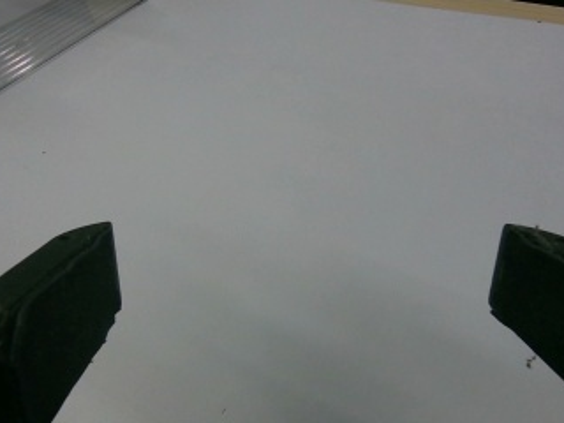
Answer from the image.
In this image, which is closer: the spot at pixel (x=261, y=194) or the spot at pixel (x=371, y=275)?
That would be the spot at pixel (x=371, y=275).
Find the distance between the spot at pixel (x=265, y=385) and the camera. No need to be exact.
I'd estimate 15 centimetres.
Of the two, the spot at pixel (x=207, y=265) and the spot at pixel (x=173, y=117), which is closest to the camera?
The spot at pixel (x=207, y=265), I think.
Is the spot at pixel (x=242, y=388) more distant from the camera than 40 centimetres? Answer yes or no.
No.
how far away is the spot at pixel (x=305, y=244) from the camera in this shot
No need to be exact.
About 19 centimetres from the camera.
